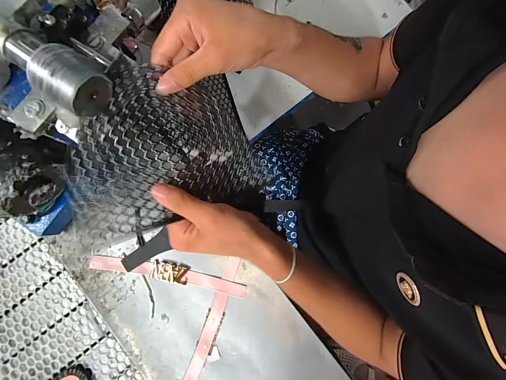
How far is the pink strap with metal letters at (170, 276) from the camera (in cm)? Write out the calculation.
Edge pixels: (91, 257), (247, 287)
Real size ≈ 25.8 cm
Apparent size = sqrt((247 - 91)^2 + (287 - 257)^2) = 159 px
Focal length ≈ 250 px
Depth = focal length * real size / apparent size = 250 * 25.8 / 159 = 40.6 cm
